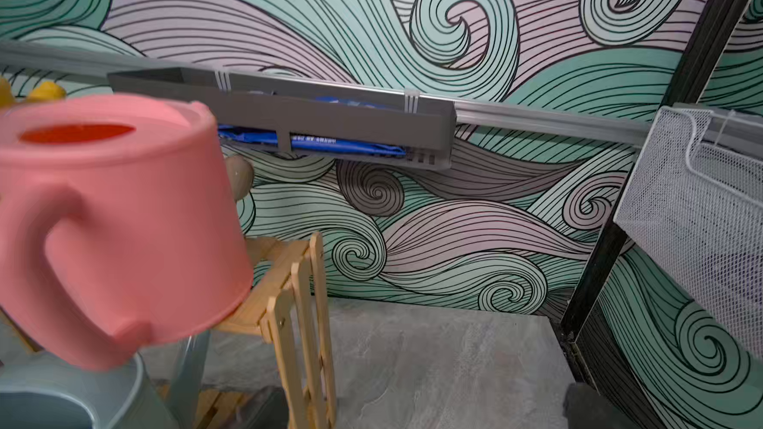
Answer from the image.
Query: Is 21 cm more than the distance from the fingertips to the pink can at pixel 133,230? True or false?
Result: True.
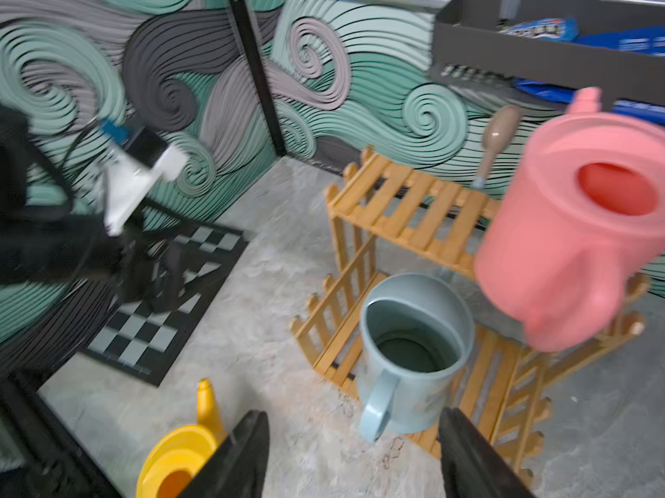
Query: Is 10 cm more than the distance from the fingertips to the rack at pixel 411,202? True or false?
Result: False.
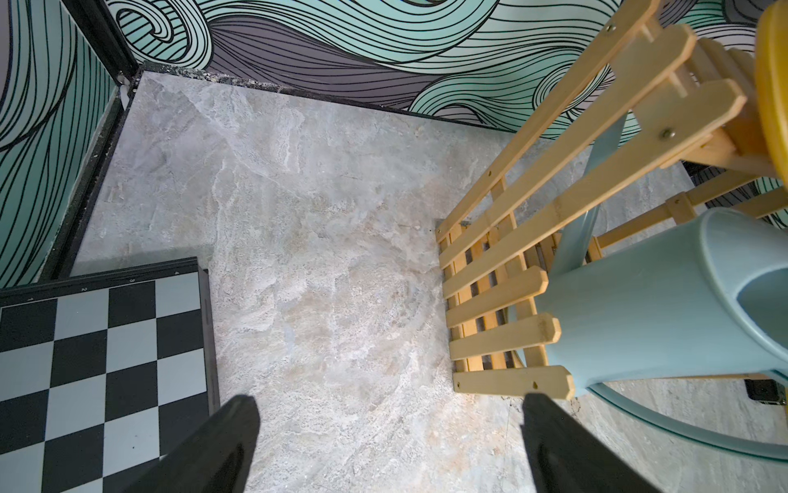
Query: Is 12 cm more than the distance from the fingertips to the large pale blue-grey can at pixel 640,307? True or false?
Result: False.
